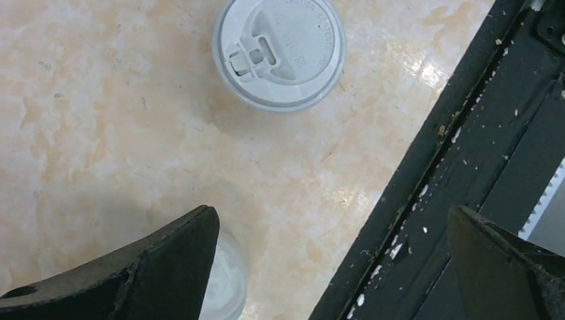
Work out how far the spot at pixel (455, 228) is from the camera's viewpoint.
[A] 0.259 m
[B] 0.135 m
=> B
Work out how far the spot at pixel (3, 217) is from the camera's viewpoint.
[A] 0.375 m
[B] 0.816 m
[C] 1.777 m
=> A
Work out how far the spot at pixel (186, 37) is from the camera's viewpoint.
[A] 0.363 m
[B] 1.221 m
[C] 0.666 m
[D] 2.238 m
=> A
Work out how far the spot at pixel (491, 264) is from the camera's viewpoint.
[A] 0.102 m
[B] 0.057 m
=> A
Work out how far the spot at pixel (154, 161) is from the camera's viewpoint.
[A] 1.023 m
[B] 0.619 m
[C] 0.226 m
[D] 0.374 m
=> D
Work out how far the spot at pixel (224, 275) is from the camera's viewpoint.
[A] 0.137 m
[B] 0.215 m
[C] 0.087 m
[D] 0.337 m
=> D
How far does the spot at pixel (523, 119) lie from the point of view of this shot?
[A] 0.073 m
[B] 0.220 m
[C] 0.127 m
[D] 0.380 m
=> D
